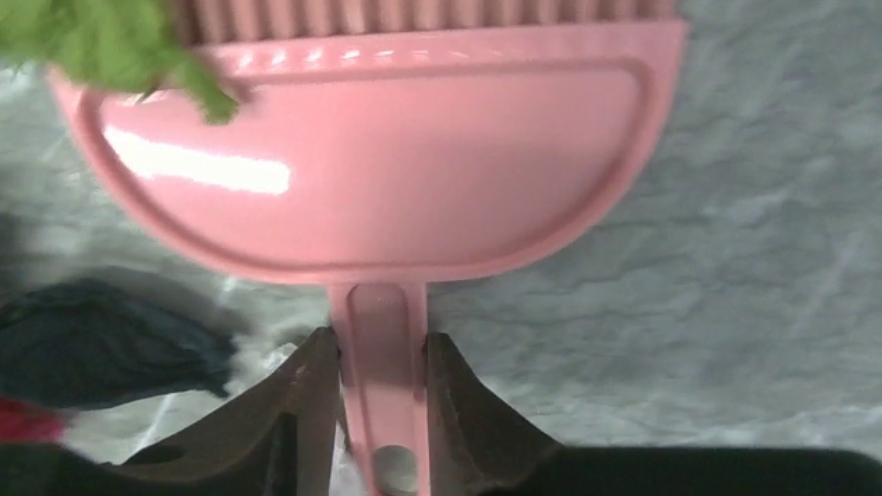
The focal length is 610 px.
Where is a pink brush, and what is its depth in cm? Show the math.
Position in the image: (449, 64)
Edge pixels: (178, 12), (557, 247)
Size in pixels = √((557 - 178)² + (247 - 12)²) = 446 px
Real size ≈ 8.9 cm
Depth = focal length · real size / size in pixels = 610 · 8.9 / 446 = 12.2 cm
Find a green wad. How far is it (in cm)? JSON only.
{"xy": [67, 11], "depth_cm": 10.7}
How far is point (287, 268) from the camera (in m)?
0.14
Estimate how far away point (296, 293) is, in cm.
14.7
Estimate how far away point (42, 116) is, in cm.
13.0
